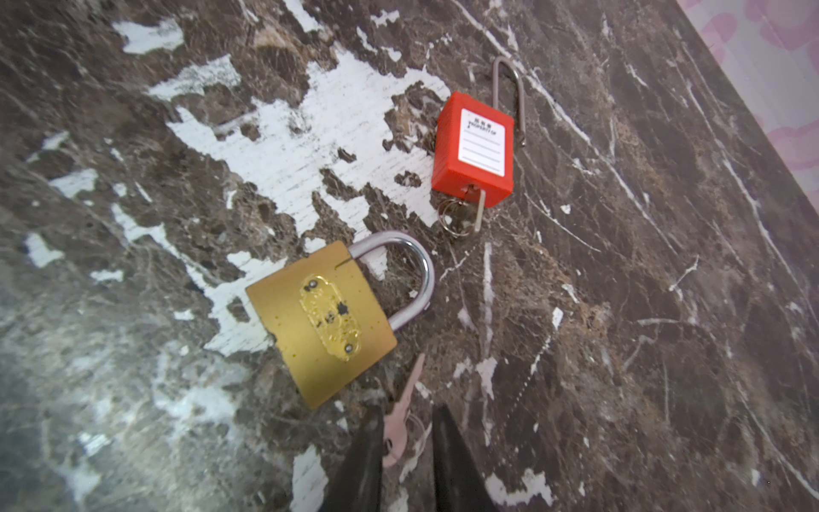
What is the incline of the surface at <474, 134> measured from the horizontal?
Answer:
1 degree
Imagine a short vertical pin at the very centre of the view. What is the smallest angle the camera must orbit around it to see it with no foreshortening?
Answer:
65 degrees
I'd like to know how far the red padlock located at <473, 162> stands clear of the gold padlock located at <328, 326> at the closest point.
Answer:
3 cm
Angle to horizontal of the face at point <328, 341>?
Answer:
5 degrees
